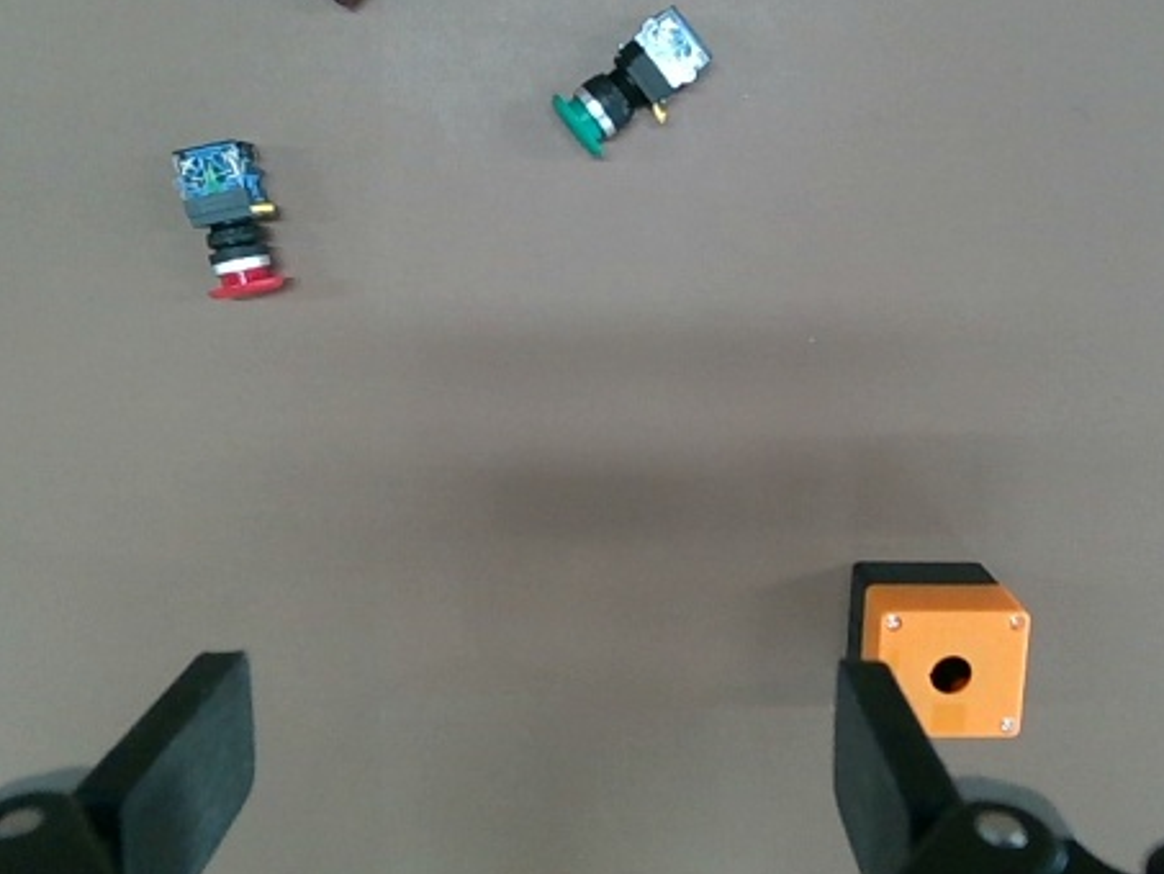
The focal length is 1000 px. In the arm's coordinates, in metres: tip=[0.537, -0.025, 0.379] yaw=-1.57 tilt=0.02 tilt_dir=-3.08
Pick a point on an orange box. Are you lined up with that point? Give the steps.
Orange box: pixel (952, 633)
Where the gripper would land: (590, 330)
Gap right in the picture ≈ 0.184 m
Gap up in the picture ≈ -0.150 m
Picture right, in the arm's axes = (cos(yaw), sin(yaw)) = (cos(-1.57), sin(-1.57)) = (0.001, -1.000)
Picture up, in the arm's axes = (-sin(yaw), cos(yaw)) = (1.000, 0.001)
Move = gap right × picture right + gap up × picture up = 0.184 × (0.001, -1.000) + (-0.150) × (1.000, 0.001) = (-0.150, -0.184) m
Target = tip + move = (0.537, -0.025) + (-0.150, -0.184) = (0.387, -0.209) m
Distance to move = √((-0.150)² + (-0.184)²) = 0.237 m
Lined up (within 0.02 m)? 0.237 ≥ 0.02, so no
